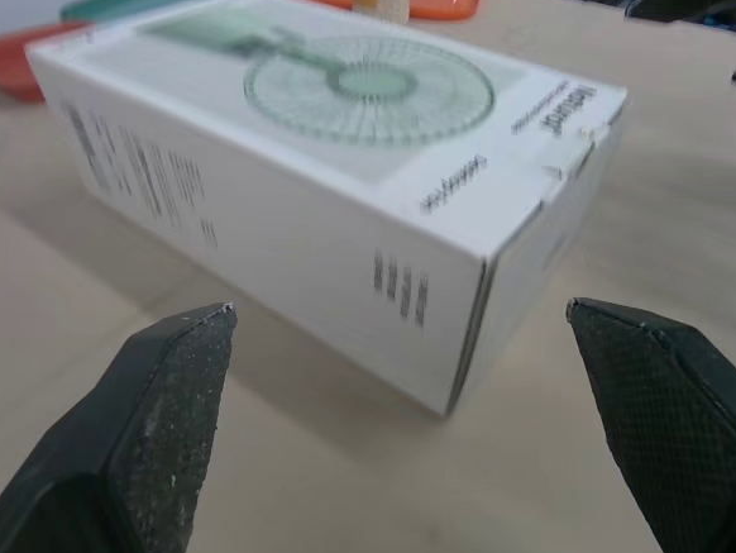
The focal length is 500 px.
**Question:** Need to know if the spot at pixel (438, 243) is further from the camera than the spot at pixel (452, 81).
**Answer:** Nope.

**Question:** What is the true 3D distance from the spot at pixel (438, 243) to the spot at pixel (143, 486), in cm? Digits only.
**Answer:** 10.7

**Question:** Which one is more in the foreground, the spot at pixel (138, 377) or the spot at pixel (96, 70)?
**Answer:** spot at pixel (138, 377)

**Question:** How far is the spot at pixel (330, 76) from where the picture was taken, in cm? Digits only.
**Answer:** 22.5

